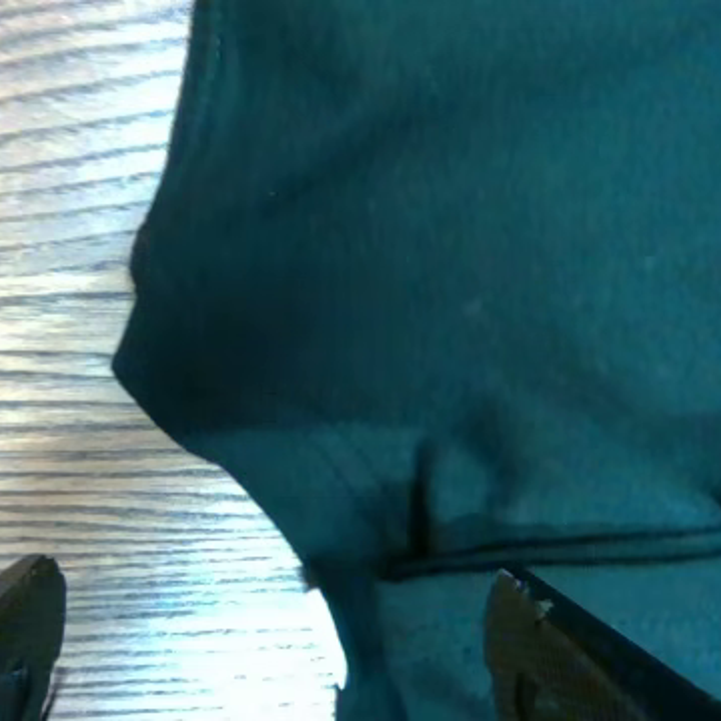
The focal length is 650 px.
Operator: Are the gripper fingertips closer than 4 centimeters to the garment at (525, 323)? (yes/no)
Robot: no
